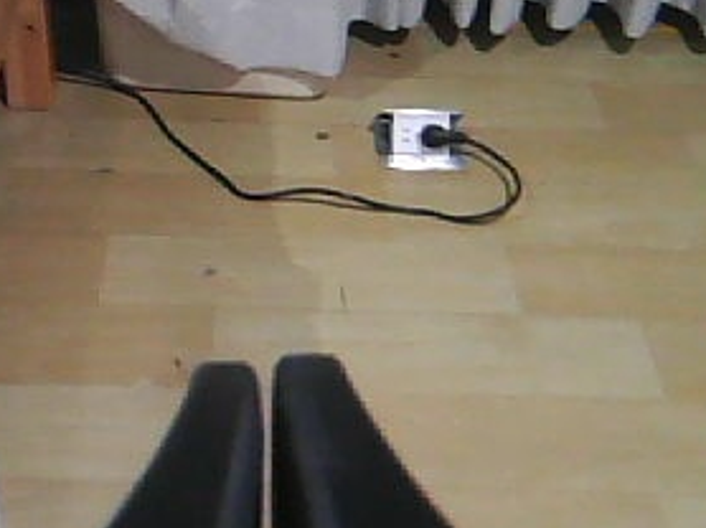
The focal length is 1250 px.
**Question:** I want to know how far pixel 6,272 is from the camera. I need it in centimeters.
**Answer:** ~149.0cm

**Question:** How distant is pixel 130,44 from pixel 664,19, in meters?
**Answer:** ~0.900m

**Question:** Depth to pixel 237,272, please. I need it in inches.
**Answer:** ~60.2in

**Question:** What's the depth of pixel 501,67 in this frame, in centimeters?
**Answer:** ~194.5cm

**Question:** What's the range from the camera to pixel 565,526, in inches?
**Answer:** ~50.8in

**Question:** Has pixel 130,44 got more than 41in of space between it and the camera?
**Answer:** yep

